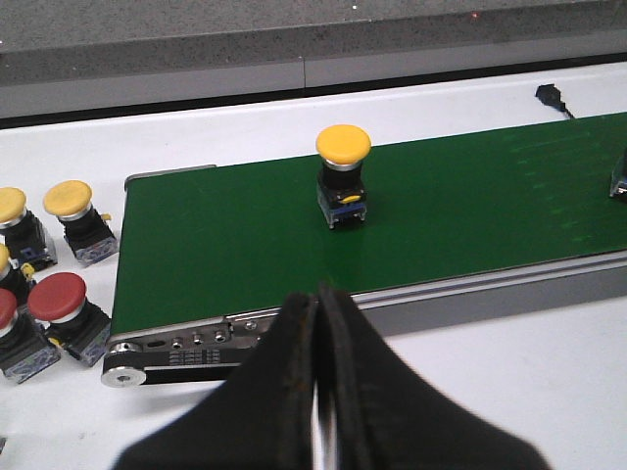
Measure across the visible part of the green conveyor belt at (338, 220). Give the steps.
Physical span ~ 40.3 cm
Endpoints: (119, 257), (608, 176)
Span in pixels = sqrt((608 - 119)**2 + (257 - 176)**2) = 496 px
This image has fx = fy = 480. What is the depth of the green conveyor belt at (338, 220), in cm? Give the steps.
Distance from the camera = focal length * physical span / span in pixels = 480 * 40.3 / 496 = 39.0 cm
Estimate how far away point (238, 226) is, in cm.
38.4
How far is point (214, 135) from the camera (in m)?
0.56
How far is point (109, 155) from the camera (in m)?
0.54
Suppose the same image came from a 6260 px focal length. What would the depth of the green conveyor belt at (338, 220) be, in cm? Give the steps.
Distance from the camera = focal length * physical span / span in pixels = 6260 * 40.3 / 496 = 508.6 cm
